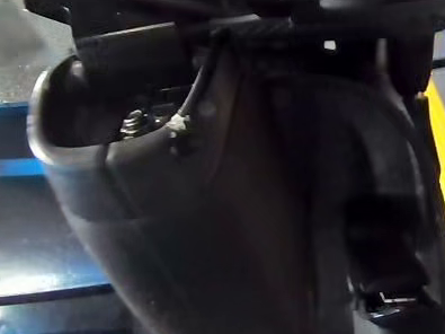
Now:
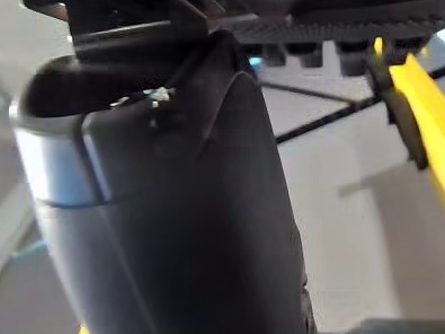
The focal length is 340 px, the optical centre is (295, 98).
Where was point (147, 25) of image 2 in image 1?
moved
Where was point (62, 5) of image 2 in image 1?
on the gripper
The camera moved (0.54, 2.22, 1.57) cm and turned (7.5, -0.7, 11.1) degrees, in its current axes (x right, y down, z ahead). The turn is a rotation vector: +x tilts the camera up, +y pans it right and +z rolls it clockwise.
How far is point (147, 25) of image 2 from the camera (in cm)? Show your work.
Same point in image 1: it moved, so can't triangulate
Depth by eye: about 6.5 cm
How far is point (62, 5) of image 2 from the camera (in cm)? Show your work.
Same point in image 1: it moves with the camera, so can't triangulate
Depth by eye: about 6.5 cm
